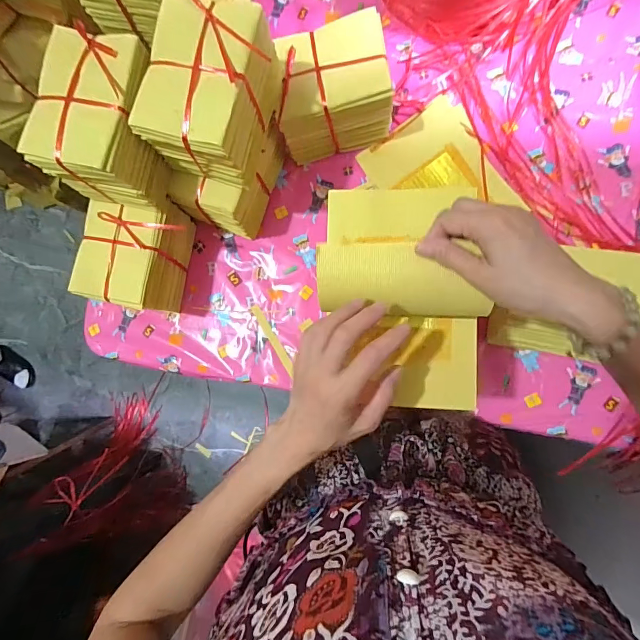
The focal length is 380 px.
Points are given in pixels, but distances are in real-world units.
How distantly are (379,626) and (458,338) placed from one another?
27.4 centimetres

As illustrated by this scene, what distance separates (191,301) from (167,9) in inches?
15.81

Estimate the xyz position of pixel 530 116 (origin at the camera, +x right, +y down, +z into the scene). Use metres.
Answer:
(0.334, -0.324, 0.616)

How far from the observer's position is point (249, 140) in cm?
48.0

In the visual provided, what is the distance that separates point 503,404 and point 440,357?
0.256 meters

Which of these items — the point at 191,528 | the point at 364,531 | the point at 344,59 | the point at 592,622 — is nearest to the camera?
the point at 592,622

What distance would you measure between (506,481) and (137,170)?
22.07 inches

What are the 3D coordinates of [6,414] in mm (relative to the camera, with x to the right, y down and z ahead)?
(-1176, 354, 1425)

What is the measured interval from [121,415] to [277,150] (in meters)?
1.251

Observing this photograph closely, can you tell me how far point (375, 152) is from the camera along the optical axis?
643mm

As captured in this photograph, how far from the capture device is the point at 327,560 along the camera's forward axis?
24.6cm

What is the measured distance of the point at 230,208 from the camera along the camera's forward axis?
541 mm

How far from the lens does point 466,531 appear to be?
27.1 centimetres

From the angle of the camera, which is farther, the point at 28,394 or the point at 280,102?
the point at 28,394

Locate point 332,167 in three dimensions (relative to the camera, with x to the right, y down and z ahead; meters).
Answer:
(0.020, -0.260, 0.654)

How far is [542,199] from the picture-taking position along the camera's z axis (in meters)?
0.601

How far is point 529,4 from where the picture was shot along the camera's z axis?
23.04 inches

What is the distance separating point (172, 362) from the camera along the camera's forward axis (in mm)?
667

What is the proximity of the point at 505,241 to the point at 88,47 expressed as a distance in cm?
50.0

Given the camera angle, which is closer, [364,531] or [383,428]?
[364,531]

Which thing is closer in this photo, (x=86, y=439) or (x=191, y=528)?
(x=191, y=528)

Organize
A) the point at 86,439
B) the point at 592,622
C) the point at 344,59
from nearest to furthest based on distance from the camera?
the point at 592,622 → the point at 344,59 → the point at 86,439

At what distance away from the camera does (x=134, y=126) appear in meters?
0.429
